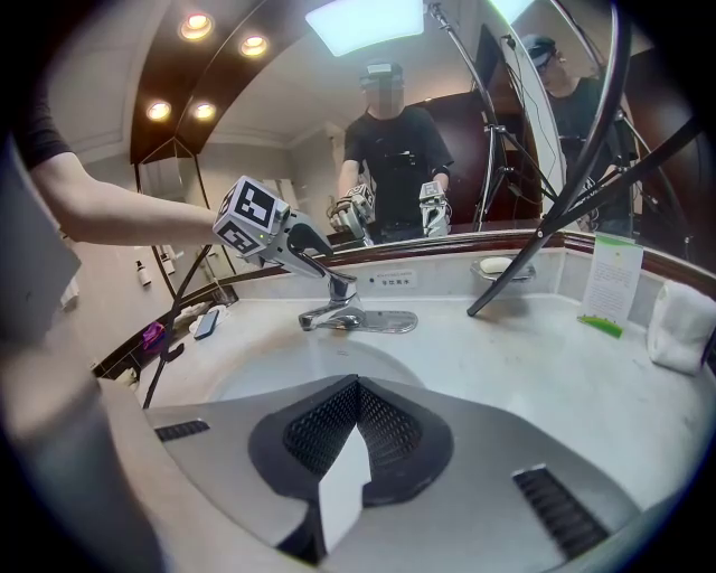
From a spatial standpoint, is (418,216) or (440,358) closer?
(440,358)

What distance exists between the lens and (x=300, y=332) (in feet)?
1.25

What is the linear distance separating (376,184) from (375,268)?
0.73 metres

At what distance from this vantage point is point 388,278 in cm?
38.3

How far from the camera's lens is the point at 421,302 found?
35.9 centimetres

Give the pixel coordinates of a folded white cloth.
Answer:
(681, 325)

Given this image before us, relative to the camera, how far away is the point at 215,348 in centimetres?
39.8

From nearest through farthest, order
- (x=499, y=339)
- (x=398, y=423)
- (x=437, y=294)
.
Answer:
(x=398, y=423) < (x=499, y=339) < (x=437, y=294)

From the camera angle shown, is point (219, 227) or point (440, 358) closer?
point (219, 227)

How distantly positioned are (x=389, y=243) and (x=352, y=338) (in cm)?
21.0

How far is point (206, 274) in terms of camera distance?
1.16 metres

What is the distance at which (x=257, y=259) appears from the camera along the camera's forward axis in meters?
0.24

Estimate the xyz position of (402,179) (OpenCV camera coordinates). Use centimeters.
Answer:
(22.8, -59.0, 79.9)

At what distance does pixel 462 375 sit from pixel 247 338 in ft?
1.65

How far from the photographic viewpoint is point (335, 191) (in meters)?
1.74

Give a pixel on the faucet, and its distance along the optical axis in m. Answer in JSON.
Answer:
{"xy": [338, 312], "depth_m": 0.293}

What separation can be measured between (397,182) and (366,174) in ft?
0.64

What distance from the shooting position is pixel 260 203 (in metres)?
0.18

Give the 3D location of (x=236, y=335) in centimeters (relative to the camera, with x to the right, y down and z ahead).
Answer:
(-38.2, 14.2, 44.8)
